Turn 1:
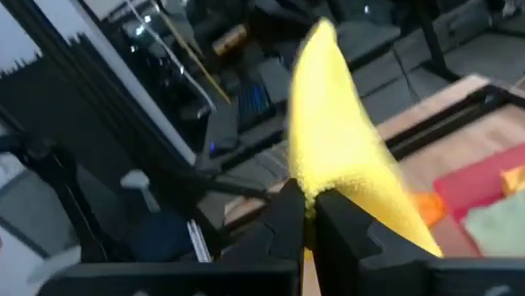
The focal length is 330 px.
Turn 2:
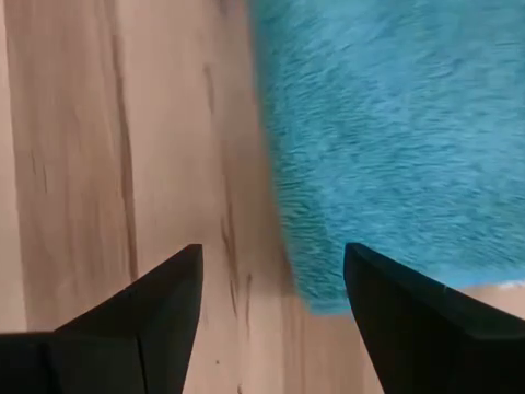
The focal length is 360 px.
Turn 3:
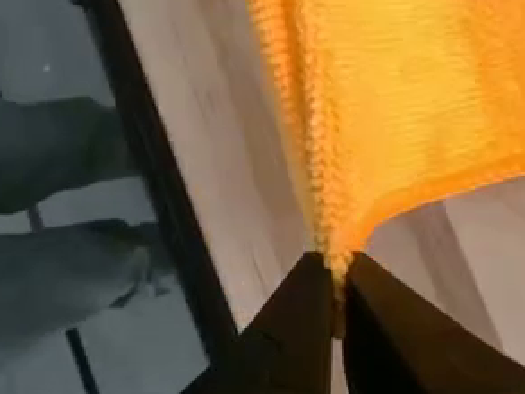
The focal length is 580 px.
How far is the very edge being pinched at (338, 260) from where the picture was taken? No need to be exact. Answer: approximately 0.1m
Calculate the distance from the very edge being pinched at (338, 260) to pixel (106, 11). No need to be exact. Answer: approximately 0.2m
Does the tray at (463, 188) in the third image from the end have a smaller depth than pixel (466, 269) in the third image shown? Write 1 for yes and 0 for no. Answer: 0
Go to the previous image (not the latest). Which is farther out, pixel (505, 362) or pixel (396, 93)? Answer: pixel (396, 93)
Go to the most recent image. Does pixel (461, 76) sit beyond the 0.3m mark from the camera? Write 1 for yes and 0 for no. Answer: 0
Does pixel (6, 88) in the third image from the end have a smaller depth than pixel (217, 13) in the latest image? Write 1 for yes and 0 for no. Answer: 0
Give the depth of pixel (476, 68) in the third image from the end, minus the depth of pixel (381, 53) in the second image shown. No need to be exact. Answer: 2.3m
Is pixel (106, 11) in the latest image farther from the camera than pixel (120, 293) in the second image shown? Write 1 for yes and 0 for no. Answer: 1
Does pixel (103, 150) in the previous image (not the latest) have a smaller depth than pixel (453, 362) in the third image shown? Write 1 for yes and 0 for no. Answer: 0
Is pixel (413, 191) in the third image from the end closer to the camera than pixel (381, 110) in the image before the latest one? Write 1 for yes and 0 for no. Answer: 0
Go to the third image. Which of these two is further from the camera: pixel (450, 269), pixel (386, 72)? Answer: pixel (450, 269)
